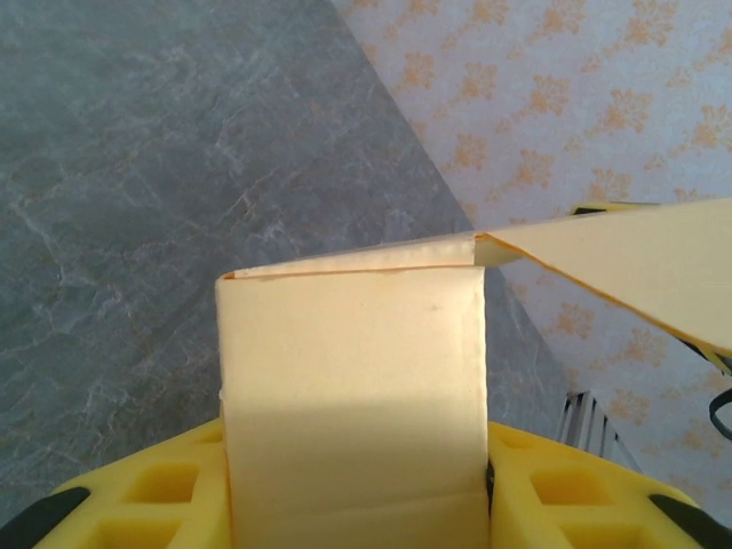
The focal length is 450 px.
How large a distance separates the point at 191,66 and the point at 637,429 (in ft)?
2.242

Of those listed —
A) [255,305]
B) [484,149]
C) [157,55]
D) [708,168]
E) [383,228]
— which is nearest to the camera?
[255,305]

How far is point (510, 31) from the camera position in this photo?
0.574 metres

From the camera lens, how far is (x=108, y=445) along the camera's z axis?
193mm

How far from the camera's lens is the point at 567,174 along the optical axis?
576 mm

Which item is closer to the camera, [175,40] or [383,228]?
[175,40]

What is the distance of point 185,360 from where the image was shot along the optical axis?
237mm

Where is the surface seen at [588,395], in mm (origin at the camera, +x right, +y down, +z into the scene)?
(319, 167, 626)

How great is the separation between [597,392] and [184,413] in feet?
1.919

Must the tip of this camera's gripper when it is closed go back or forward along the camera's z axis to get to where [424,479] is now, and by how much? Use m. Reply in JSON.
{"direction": "back", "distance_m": 0.025}

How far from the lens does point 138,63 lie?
0.308 m

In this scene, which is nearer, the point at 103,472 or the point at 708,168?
the point at 103,472

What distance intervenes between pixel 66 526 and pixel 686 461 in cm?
74.1

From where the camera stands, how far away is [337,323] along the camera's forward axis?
6.4 centimetres

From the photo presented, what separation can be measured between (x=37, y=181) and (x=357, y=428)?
0.236 meters

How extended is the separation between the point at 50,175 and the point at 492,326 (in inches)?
17.31

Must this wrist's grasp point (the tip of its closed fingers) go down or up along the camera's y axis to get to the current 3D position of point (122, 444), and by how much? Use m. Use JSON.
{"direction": "down", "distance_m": 0.040}

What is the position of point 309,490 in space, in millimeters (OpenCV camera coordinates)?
(-8, 32, 67)

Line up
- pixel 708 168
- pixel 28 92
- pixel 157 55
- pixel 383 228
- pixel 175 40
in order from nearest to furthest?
pixel 28 92 → pixel 157 55 → pixel 175 40 → pixel 383 228 → pixel 708 168

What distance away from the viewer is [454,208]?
59.8 cm

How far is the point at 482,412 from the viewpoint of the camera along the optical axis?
6.8 cm

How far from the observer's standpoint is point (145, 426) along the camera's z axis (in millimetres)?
208

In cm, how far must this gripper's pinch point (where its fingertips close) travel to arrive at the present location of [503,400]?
40.5

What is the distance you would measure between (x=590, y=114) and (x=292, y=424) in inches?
23.81

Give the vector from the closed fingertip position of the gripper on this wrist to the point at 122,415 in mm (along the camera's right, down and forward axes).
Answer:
(-109, 29, 110)

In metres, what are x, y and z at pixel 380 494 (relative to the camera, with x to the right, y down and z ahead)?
(0.003, 0.033, 0.066)

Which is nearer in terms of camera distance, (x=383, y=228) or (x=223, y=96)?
(x=223, y=96)
